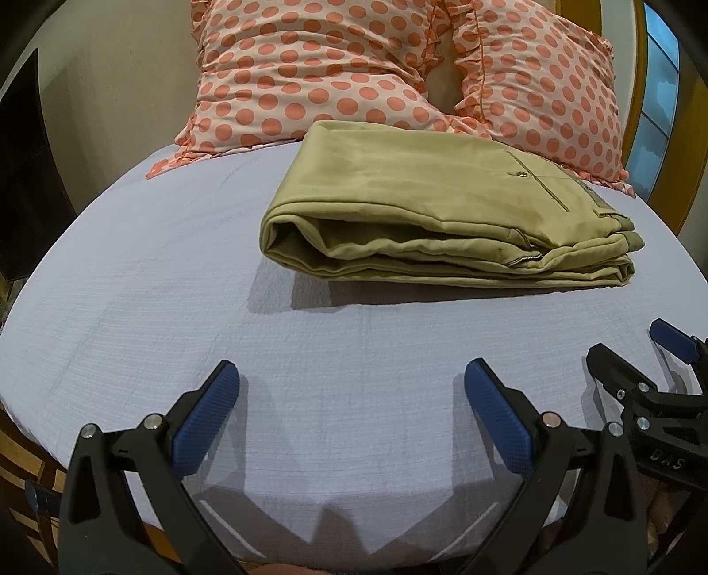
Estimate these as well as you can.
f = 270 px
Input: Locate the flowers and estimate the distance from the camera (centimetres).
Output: Flowers not found.
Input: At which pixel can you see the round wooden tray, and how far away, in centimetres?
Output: Not found.
